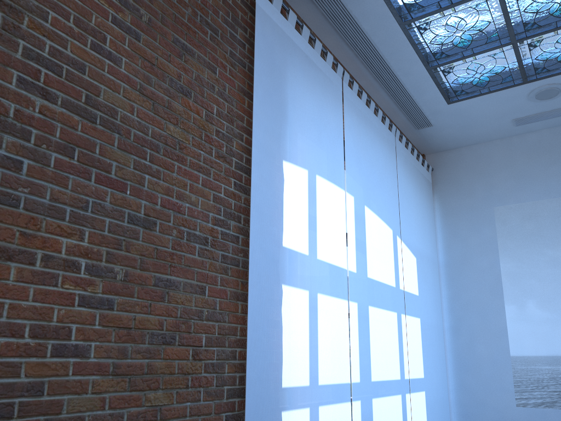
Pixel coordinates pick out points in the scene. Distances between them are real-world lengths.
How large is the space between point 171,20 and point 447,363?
5.08 metres

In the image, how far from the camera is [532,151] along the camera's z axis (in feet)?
19.6

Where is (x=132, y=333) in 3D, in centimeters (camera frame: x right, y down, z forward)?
(-65, 45, 213)

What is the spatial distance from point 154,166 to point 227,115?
2.44 feet

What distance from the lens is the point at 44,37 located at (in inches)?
77.3

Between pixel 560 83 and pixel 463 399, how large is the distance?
3678 mm

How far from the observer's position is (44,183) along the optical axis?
6.16ft

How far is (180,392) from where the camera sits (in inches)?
91.3

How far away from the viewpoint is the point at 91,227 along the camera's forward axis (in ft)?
6.66

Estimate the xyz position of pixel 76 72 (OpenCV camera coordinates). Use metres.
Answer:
(-0.87, -0.67, 2.07)

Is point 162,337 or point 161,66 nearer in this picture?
point 162,337

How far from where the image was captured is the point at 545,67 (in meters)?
4.74

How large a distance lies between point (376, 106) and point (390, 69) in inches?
15.5

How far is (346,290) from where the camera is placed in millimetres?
3837

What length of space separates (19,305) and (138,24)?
1.48 m

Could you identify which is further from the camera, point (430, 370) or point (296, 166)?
point (430, 370)

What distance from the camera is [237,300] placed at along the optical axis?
2.78m

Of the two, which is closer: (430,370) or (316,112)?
(316,112)

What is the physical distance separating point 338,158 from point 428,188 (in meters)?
2.68

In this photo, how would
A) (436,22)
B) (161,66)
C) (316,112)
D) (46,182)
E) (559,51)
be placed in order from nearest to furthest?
1. (46,182)
2. (161,66)
3. (316,112)
4. (436,22)
5. (559,51)

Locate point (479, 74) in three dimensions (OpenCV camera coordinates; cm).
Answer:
(199, -156, 487)

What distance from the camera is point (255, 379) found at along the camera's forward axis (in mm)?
2694

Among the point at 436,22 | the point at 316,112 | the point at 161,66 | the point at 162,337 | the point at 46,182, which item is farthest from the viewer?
the point at 436,22
